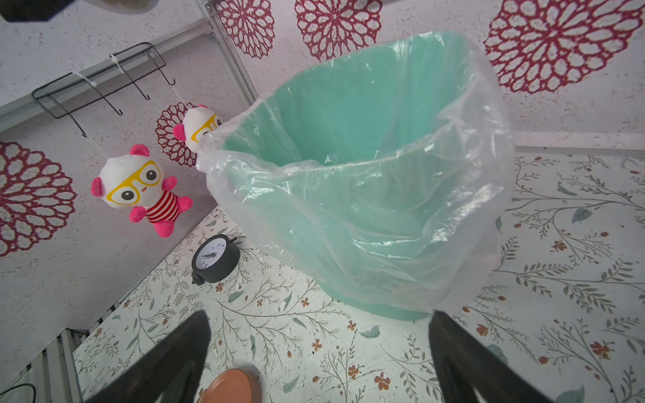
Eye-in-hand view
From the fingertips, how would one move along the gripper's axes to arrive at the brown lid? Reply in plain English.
Should be 0.116 m to the left, 0.258 m down and 0.100 m forward.
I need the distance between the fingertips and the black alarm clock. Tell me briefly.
It's 0.432 m.
